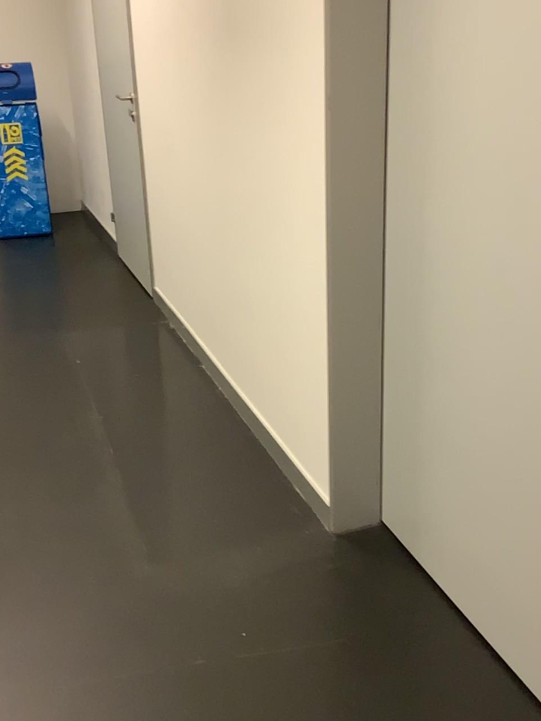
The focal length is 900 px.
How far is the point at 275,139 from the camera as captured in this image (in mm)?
2554

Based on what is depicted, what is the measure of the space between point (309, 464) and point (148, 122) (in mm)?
2142

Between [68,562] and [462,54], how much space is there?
5.47ft

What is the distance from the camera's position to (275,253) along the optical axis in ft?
8.87

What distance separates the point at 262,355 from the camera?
2.98m

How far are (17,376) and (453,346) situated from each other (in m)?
2.26

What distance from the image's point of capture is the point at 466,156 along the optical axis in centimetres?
189

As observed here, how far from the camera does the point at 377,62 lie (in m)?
2.15

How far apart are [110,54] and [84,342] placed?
1.66 metres

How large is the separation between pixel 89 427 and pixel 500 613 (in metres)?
1.75

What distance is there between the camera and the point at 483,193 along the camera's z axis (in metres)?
1.85

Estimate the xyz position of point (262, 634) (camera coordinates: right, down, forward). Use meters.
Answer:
(-0.02, 0.67, 2.21)

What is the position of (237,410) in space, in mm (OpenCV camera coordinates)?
(-125, 189, 3432)

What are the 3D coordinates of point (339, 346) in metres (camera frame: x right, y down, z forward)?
(0.19, -0.04, 2.44)

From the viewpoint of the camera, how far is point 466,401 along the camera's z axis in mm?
2052

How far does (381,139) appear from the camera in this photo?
221cm

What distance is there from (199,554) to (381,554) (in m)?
0.51

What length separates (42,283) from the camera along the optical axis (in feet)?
16.4
